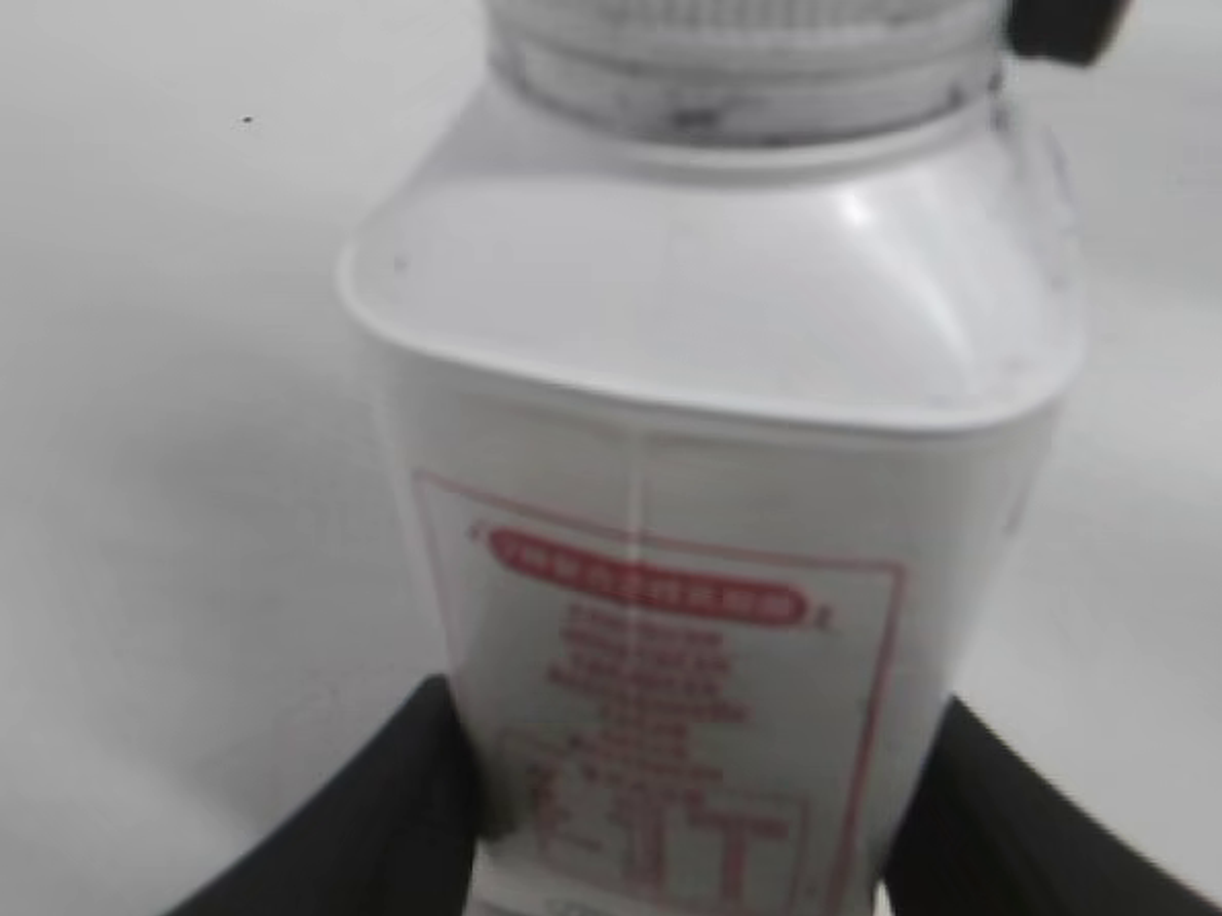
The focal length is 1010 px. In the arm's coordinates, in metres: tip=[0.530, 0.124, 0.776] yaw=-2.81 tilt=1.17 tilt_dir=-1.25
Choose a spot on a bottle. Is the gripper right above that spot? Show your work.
Bottle: at (668, 627)
Spot straight below the gripper: (672, 847)
Gap right in the picture: about -0.003 m
Gap up in the picture: about -0.012 m, after correcting for the viewing angle (in raw pixels, the point is above the landing spot)
Picture right, in the arm's axes = (cos(yaw), sin(yaw)) = (cos(-2.81), sin(-2.81)) = (-0.946, -0.326)
Picture up, in the arm's axes = (-sin(yaw), cos(yaw)) = (0.326, -0.946)
Move = gap right * picture right + gap up * picture up = -0.003 * (-0.946, -0.326) + (-0.012) * (0.326, -0.946) = (-0.001, 0.012) m
New position = tip + move = (0.530, 0.124) + (-0.001, 0.012) = (0.529, 0.136) m
Length of the move = sqrt((-0.001)^2 + 0.012^2) = 0.012 m
Lined up (within 0.02 m)? 0.012 < 0.02, so yes
